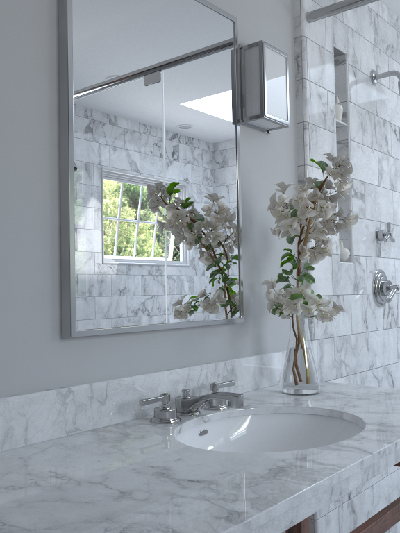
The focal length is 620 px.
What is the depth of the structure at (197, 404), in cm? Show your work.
Edge pixels: (139, 403), (235, 384)
True size ≈ 25.8 cm
Apparent size = √((235 - 139)² + (403 - 384)²) = 98 px
Distance from the camera = focal length · true size / apparent size = 620 · 25.8 / 98 = 163.2 cm
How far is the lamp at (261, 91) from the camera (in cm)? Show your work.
Edge pixels: (264, 41), (265, 132)
True size ≈ 30.2 cm
Apparent size = √((265 - 264)² + (132 - 41)²) = 91 px
Distance from the camera = focal length · true size / apparent size = 620 · 30.2 / 91 = 205.8 cm
